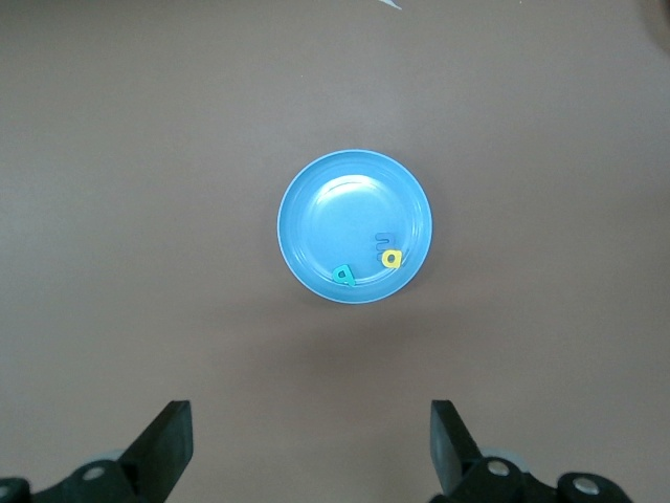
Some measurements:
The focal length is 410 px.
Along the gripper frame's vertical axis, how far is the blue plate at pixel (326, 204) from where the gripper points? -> Aligning the fingers with the blue plate at pixel (326, 204), as seen in the wrist camera, takes a vertical move of 0.097 metres up.
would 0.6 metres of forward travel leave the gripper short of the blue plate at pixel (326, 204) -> nope
